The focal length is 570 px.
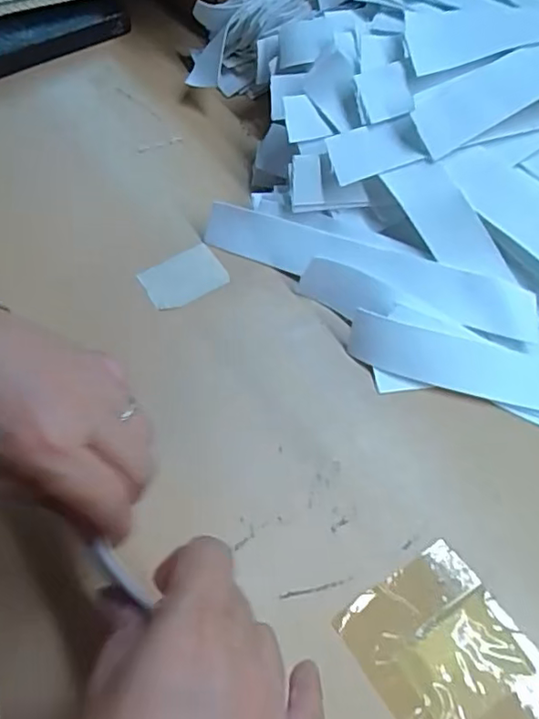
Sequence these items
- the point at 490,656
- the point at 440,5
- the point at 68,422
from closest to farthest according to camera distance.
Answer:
1. the point at 68,422
2. the point at 490,656
3. the point at 440,5

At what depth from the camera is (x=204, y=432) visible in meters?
0.320

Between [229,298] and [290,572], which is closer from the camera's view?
[290,572]

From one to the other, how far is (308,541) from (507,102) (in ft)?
0.860

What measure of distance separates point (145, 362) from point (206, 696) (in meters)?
0.183

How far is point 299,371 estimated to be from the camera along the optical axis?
0.346m

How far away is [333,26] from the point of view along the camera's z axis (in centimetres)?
36.7

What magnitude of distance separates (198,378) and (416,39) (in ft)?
0.785

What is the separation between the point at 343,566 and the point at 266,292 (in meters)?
0.161

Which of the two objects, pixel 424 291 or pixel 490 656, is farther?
pixel 424 291

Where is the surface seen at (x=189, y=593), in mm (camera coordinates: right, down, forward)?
(-28, 76, 200)

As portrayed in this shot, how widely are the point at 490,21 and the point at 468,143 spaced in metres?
0.075

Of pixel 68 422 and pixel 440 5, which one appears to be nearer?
pixel 68 422

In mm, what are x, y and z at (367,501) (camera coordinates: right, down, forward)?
(48, 71, 320)

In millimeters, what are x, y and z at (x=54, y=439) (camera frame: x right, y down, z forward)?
(-81, 29, 208)

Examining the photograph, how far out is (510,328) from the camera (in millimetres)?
353

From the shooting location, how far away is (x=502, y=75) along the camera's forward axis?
1.068 feet

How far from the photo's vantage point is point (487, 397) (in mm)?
350

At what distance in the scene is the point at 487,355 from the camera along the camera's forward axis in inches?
13.80

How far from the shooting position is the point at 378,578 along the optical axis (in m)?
0.305

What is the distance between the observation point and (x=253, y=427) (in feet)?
1.072

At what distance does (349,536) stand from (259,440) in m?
0.065

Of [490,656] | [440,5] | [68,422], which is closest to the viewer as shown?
[68,422]
